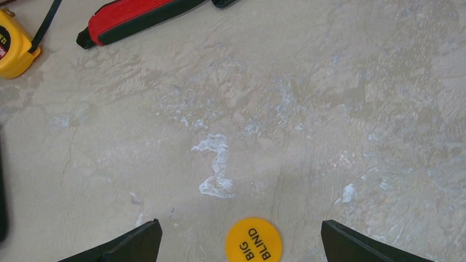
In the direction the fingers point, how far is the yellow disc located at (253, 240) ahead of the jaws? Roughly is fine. 5 centimeters.
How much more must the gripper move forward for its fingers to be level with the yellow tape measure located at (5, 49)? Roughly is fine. 19 centimeters.
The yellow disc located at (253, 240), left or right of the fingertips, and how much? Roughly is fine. Right by 1 centimeter.
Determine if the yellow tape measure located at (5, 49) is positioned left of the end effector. Yes.
